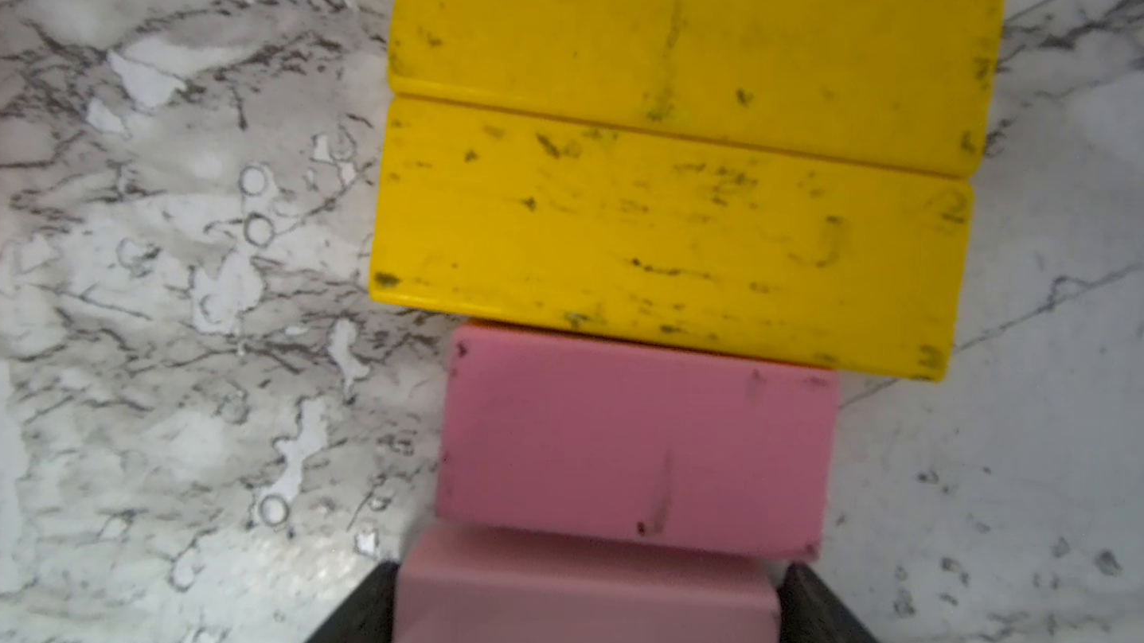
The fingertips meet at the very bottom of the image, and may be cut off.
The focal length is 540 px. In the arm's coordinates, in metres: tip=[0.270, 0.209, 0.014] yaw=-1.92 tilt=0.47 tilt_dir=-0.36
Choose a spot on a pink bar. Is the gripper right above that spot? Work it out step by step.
Pink bar: at (637, 441)
Going straight down, the gripper lands at: (601, 604)
Error right in the picture ≈ 0.005 m
Error up in the picture ≈ 0.031 m
Picture right, in the arm's axes = (cos(yaw), sin(yaw)) = (cos(-1.92), sin(-1.92)) = (-0.342, -0.940)
Picture up, in the arm's axes = (-sin(yaw), cos(yaw)) = (0.940, -0.342)
Move = error right × picture right + error up × picture up = 0.005 × (-0.342, -0.940) + 0.031 × (0.940, -0.342) = (0.027, -0.015) m
Target = tip + move = (0.270, 0.209) + (0.027, -0.015) = (0.297, 0.194) m
Length of the move = √(0.027² + (-0.015)²) = 0.031 m
Lined up (within 0.02 m)? 0.031 ≥ 0.02, so no
